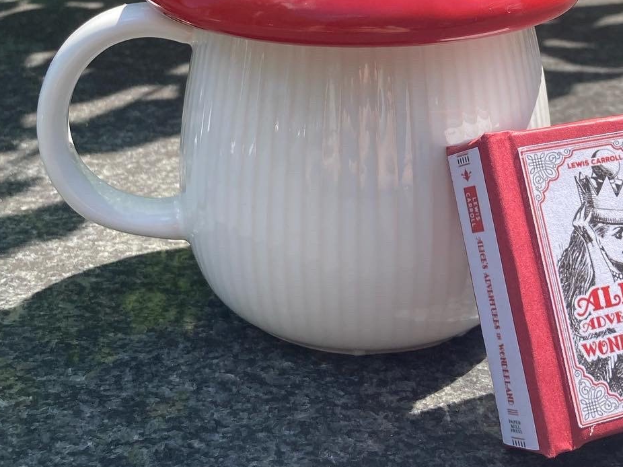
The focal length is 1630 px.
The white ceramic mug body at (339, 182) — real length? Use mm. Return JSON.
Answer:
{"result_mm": 123}
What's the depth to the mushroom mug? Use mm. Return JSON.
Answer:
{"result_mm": 423}
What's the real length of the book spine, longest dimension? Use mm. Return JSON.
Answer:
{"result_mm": 76}
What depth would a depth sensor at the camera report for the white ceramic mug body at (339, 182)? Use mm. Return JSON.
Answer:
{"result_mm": 423}
